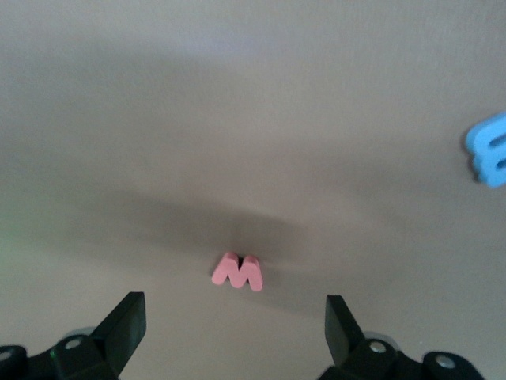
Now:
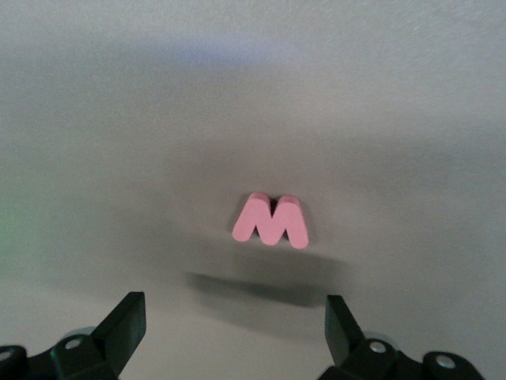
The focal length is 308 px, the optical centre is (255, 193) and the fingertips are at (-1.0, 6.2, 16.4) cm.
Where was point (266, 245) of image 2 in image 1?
[234, 288]
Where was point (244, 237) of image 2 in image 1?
[220, 282]
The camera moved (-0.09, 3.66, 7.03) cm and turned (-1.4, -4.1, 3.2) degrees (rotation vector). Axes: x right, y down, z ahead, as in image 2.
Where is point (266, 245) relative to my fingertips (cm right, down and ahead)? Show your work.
Match in image 1: (234, 288)
Lens distortion: small
Without the rotation = (234, 288) rotated by (1.4, 4.1, -3.2) degrees = (261, 280)
Parallax in y = 280 - 245 = 35 px
Pixels from centre = 280 - 193 = 87 px
Depth = (focal length × move down - pixels from centre × move ahead) / parallax = (308 × 3.66 - 87 × 7.03) / 35 = (1127.28 - 611.61) / 35 = 515.67 / 35 = 14.7 cm
Right of the camera = (x - centre x) × depth / focal length = (266 - 255) × 14.7 / 308 = 0.5 cm
Down from the camera = (y - centre y) × depth / focal length = (245 - 193) × 14.7 / 308 = 2.5 cm
Offset = (right, down, depth) - fingertips = (0.5, 2.5, 14.7) - (-1.0, 6.2, 16.4) = (1.5, -3.7, -1.7) cm
If I closed now, would that point be between the fingertips? no
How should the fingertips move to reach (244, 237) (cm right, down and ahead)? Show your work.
Match in image 1: (220, 282)
Lens distortion: small
Without the rotation = (220, 282) rotated by (1.4, 4.1, -3.2) degrees = (247, 275)
Parallax in y = 275 - 237 = 38 px
Pixels from centre = 275 - 193 = 82 px
Depth = (focal length × move down - pixels from centre × move ahead) / parallax = (308 × 3.66 - 82 × 7.03) / 38 = (1127.28 - 576.46) / 38 = 550.82 / 38 = 14.5 cm
Right of the camera = (x - centre x) × depth / focal length = (244 - 255) × 14.5 / 308 = -0.5 cm
Down from the camera = (y - centre y) × depth / focal length = (237 - 193) × 14.5 / 308 = 2.1 cm
Offset = (right, down, depth) - fingertips = (-0.5, 2.1, 14.5) - (-1.0, 6.2, 16.4) = (0.5, -4.1, -1.9) cm
If I closed now, would that point be between the fingertips? no
